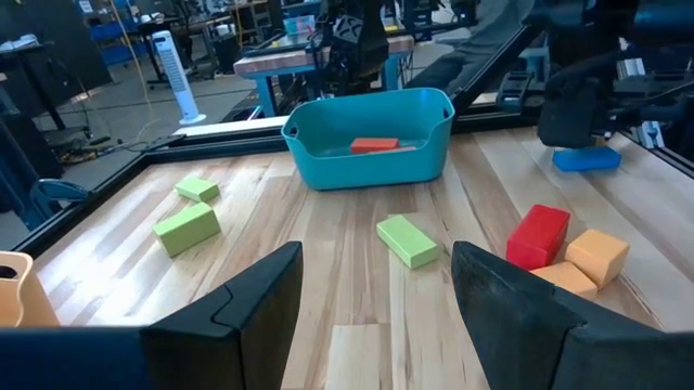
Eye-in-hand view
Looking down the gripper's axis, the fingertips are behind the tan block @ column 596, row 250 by 131 millimetres.
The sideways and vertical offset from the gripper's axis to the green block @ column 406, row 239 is 41 millimetres to the right and 89 millimetres down.
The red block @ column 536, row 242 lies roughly 210 millimetres from the fingertips.
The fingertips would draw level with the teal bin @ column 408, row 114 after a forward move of 416 millimetres.
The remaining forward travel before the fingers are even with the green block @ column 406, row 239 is 191 millimetres.
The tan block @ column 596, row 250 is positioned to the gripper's right.
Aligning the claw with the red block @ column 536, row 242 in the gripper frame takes 134 millimetres to the right and 69 millimetres down.
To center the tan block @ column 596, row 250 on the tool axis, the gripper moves 171 millimetres to the right and 68 millimetres down.
